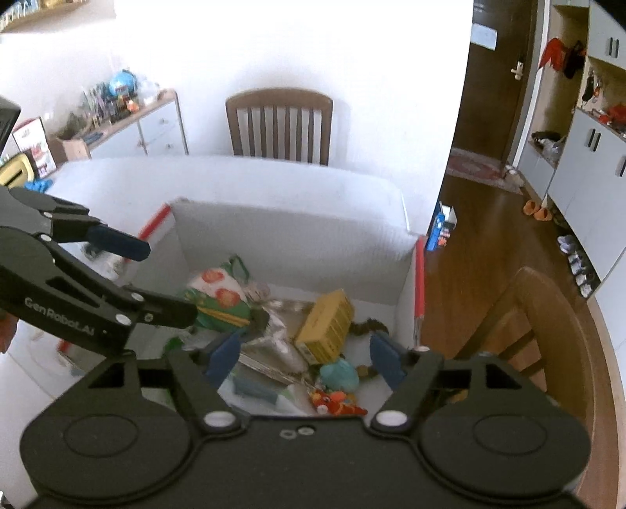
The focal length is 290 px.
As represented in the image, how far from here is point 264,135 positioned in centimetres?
117.9

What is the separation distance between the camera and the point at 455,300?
127.2cm

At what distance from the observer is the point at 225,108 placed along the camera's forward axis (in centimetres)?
116.2

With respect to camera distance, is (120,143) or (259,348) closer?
(259,348)

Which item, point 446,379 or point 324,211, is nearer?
point 446,379

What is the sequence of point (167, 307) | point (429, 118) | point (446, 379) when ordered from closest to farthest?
point (446, 379)
point (167, 307)
point (429, 118)

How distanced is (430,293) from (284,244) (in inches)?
46.32

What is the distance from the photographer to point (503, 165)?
7.276ft

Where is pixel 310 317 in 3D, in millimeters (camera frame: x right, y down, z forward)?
(3, 47, 279)

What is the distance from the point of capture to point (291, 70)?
0.989 metres

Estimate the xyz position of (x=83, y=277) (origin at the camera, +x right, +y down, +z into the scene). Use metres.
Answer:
(-0.100, 0.004, 0.102)

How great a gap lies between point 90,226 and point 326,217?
0.675 ft

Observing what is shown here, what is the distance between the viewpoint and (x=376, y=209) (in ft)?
1.541

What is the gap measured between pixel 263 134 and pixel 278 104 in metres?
0.170

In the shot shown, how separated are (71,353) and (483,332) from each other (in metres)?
0.601

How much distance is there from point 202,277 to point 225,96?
1184 millimetres

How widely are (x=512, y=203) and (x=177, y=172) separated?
2.376 meters

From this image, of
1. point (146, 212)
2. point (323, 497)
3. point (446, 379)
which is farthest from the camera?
point (146, 212)

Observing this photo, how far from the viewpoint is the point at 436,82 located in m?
0.890

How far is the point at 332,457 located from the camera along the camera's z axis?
0.046 m

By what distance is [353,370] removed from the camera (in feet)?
0.828

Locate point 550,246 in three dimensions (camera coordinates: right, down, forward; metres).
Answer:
(1.740, -0.161, 1.548)

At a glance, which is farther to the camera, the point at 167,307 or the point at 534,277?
the point at 534,277
